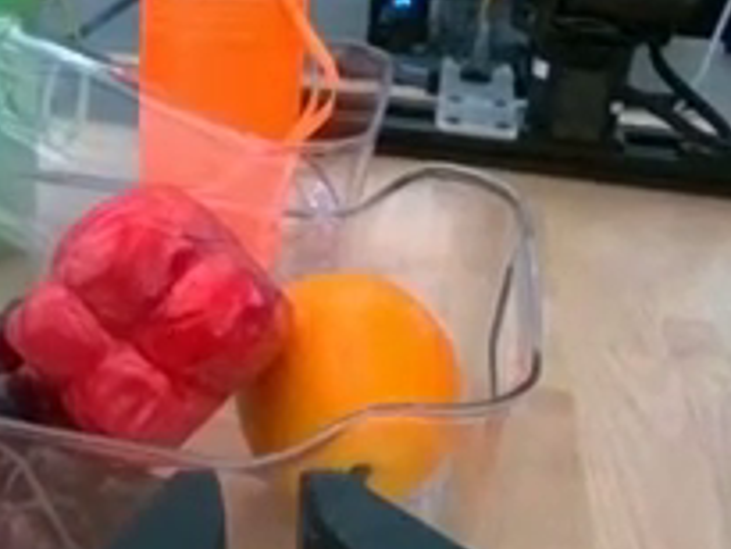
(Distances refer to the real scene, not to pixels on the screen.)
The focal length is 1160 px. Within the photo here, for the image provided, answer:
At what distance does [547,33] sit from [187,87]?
0.321m

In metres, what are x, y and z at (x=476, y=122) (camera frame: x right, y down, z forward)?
(0.068, -0.099, 0.785)

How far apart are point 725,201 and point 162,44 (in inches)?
15.87

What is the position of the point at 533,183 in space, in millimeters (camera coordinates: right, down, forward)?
(99, -56, 748)

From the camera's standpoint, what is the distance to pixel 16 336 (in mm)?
311

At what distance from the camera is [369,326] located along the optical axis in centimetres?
36.3

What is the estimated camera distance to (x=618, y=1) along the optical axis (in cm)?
72.0

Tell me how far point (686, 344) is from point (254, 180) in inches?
8.92

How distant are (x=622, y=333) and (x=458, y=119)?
0.883 feet

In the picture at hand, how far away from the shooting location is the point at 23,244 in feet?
1.526

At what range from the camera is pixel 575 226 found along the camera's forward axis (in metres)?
0.688

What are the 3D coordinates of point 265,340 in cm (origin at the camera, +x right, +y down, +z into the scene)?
(-2.9, 1.9, 32.5)

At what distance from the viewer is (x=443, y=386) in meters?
0.364

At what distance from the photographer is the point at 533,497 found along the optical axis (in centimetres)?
42.5

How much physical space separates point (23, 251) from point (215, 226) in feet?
0.669

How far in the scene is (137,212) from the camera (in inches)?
12.41

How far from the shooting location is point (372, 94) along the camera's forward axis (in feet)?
1.726
